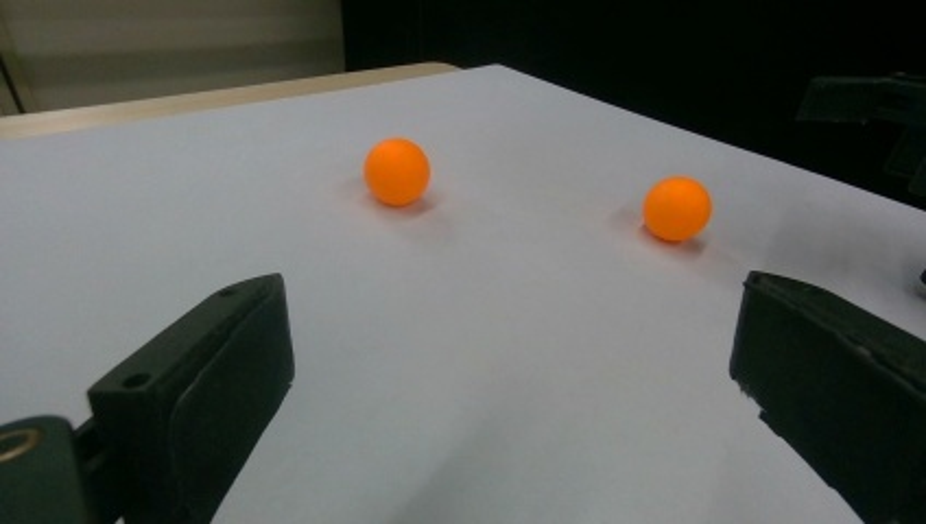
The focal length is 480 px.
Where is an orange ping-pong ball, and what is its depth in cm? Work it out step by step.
Position in the image: (675, 204)
Edges: (678, 175), (678, 241)
Size in the image = 241 - 175 = 66 px
Physical size ≈ 4.0 cm
Depth = focal length · physical size / size in the image = 480 · 4.0 / 66 = 29.1 cm
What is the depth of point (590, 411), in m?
0.189
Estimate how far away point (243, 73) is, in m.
1.479
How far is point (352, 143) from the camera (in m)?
0.358
